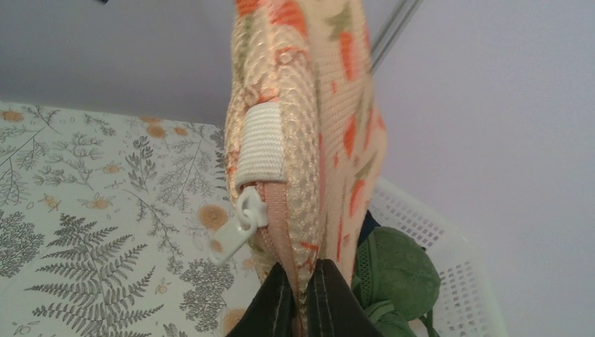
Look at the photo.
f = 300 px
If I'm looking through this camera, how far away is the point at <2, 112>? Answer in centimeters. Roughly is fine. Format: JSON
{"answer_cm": 37}

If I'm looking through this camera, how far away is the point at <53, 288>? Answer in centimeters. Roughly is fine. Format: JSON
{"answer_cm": 27}

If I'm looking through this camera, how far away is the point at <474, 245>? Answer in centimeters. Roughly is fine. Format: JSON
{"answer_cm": 46}

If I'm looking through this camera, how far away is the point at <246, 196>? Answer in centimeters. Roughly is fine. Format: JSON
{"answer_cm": 8}

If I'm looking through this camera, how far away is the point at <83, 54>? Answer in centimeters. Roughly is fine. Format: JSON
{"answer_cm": 43}

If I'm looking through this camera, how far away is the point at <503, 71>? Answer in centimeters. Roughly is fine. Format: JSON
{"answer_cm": 47}

